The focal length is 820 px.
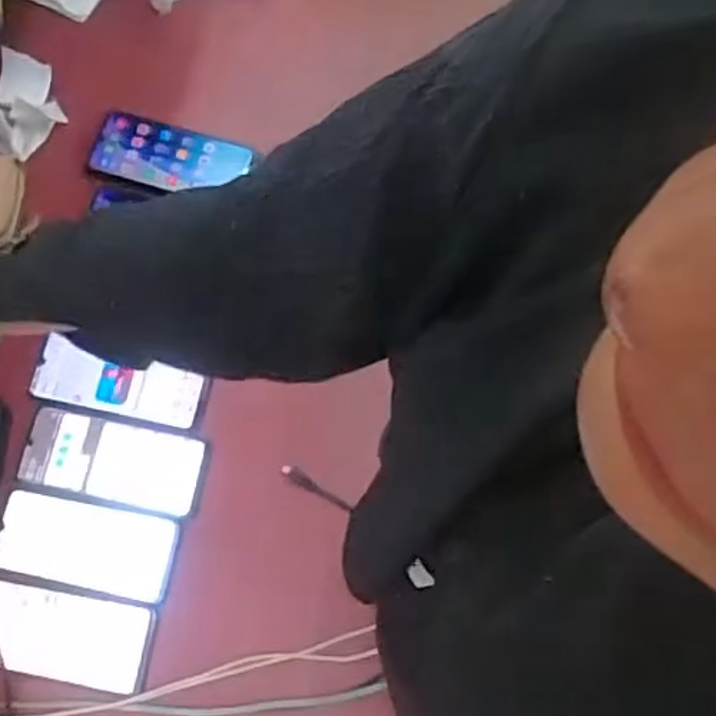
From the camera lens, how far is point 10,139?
81.9cm

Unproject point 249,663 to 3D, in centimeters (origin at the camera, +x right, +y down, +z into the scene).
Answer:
(-9.3, 26.1, 68.7)

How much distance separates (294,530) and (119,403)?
203 mm

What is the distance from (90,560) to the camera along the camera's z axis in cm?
70.0

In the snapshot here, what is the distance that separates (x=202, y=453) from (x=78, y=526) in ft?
0.42

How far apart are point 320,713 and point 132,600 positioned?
185 millimetres

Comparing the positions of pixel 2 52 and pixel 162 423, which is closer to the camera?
pixel 162 423

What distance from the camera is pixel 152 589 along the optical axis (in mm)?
696

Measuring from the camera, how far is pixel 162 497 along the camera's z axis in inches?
28.27

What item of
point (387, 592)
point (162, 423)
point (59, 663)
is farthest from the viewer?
point (162, 423)

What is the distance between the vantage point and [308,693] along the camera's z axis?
0.68 metres

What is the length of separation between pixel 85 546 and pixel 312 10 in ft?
2.11

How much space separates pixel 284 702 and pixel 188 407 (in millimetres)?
269

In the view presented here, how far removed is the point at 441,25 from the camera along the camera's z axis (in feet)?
3.41

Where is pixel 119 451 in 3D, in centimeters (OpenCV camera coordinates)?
(-22.1, 8.7, 73.6)

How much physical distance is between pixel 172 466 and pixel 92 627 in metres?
0.15

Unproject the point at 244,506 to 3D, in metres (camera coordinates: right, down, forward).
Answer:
(-0.103, 0.133, 0.722)

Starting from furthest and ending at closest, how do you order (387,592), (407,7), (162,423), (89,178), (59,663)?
(407,7) → (89,178) → (162,423) → (59,663) → (387,592)

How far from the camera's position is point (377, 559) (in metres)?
0.47

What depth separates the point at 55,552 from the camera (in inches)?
27.61

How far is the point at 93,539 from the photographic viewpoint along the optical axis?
0.71m

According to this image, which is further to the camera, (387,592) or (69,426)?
(69,426)

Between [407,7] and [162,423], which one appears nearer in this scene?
[162,423]
